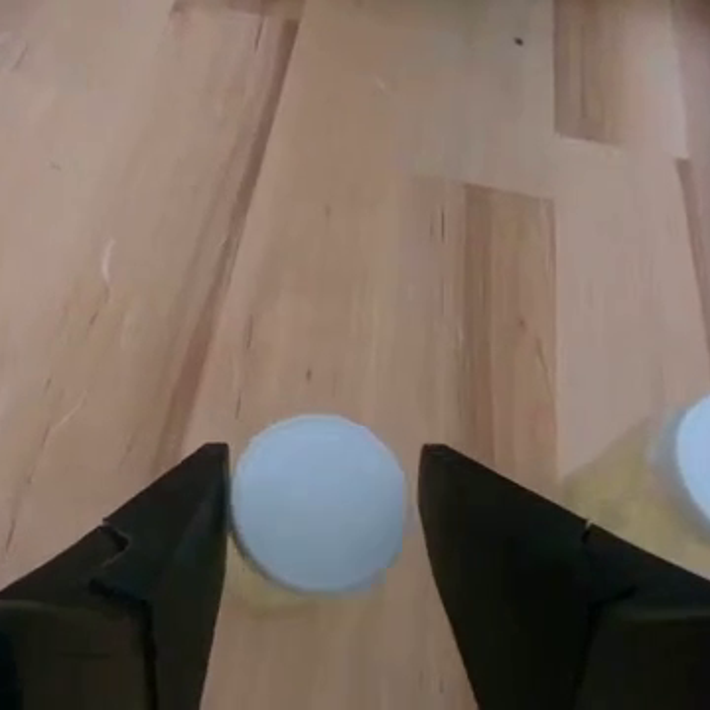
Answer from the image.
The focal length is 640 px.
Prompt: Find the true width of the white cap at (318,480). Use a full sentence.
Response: From the image, the width of the white cap at (318,480) is estimated at 25mm.

